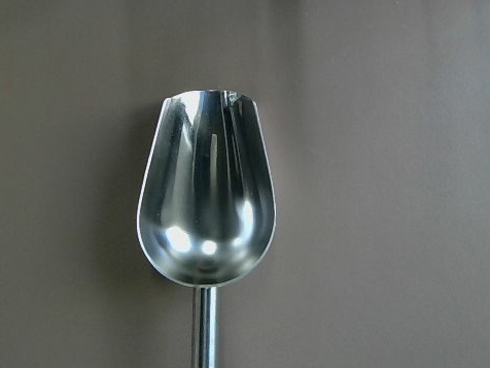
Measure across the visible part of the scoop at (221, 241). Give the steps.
Real size ≈ 9.1 cm
Edges: (139, 241), (271, 241)
Apparent size = 271 − 139 = 132 px
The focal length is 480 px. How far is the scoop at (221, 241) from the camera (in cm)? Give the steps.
Distance from the camera = focal length × real size / apparent size = 480 × 9.1 / 132 = 33.1 cm
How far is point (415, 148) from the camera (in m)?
0.37
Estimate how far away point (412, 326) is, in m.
0.36
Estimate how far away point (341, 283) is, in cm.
36.7
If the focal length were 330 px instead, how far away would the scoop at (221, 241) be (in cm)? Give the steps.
Distance from the camera = focal length × real size / apparent size = 330 × 9.1 / 132 = 22.8 cm
